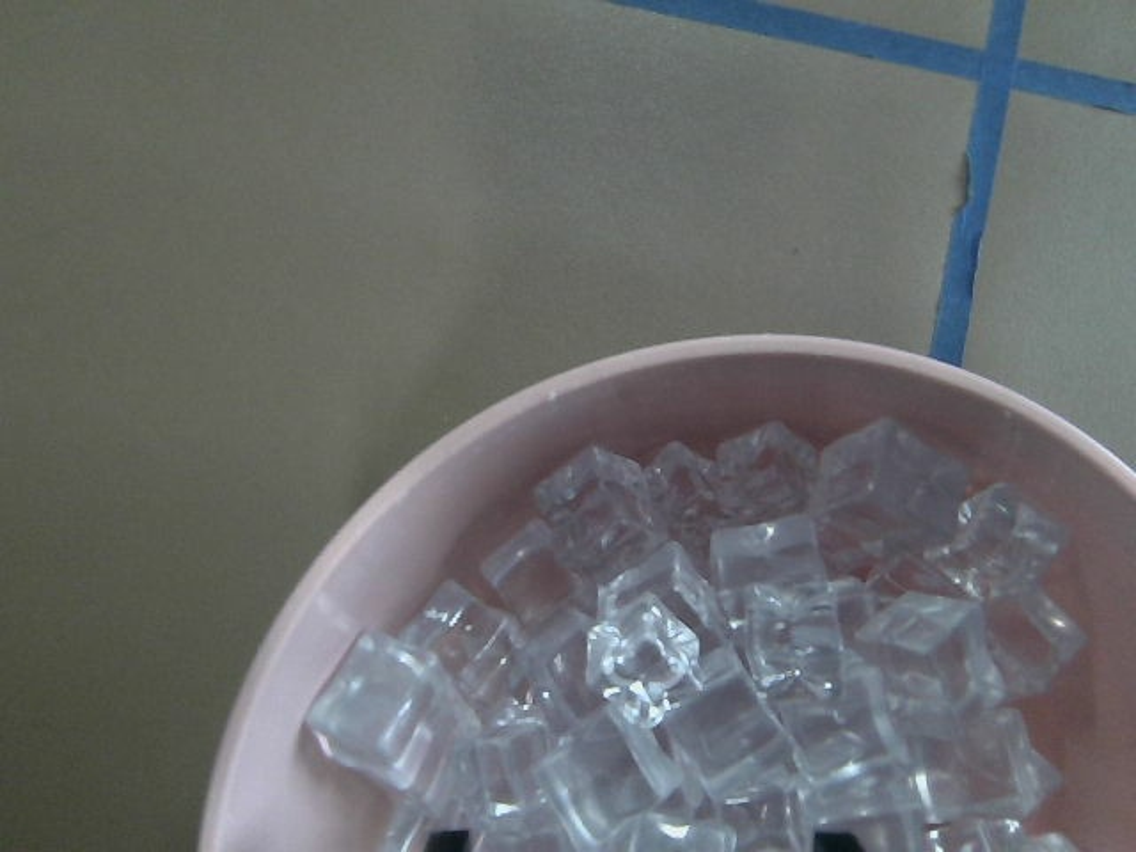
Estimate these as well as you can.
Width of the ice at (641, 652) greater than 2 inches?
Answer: No.
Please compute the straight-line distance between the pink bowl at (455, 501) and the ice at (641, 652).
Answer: I get 2.1 inches.
